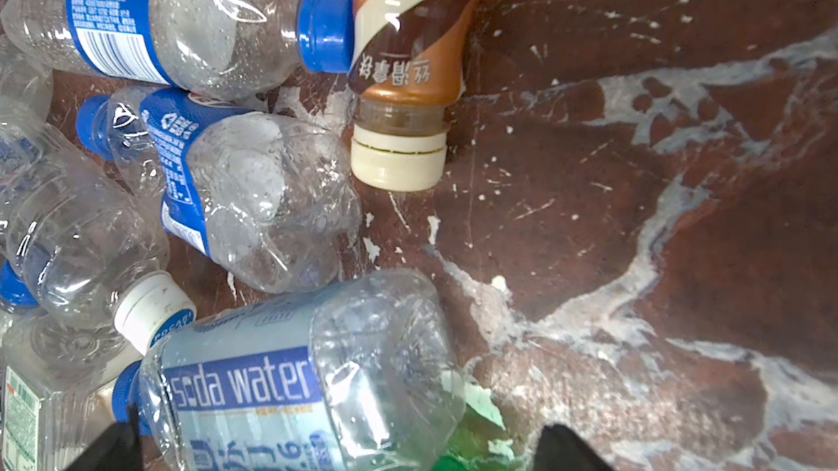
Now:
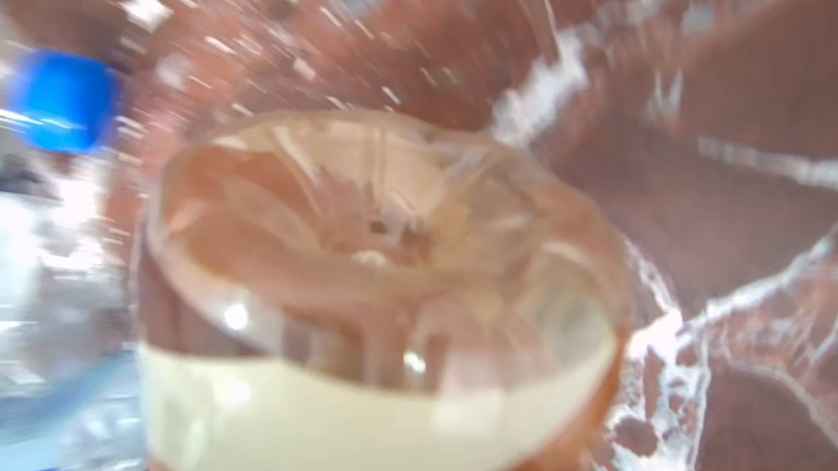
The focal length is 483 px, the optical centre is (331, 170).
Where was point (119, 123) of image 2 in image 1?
hidden
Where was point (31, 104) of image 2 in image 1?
[309, 25]
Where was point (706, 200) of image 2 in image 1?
out of view
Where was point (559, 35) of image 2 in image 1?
out of view
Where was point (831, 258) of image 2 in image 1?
out of view
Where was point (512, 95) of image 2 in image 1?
out of view
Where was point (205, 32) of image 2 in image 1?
out of view
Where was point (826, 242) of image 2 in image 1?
out of view
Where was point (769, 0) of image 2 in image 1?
out of view
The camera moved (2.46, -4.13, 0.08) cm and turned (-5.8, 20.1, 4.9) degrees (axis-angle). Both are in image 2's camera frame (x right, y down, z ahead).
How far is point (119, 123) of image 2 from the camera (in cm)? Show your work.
Match in image 1: hidden, so can't triangulate
Depth by eye ~ 17.8 cm
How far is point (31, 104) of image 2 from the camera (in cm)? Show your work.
Match in image 1: (309, 25)
Lens distortion: small, but non-square pixels can throw off triangulation
Depth by eye ~ 14.8 cm
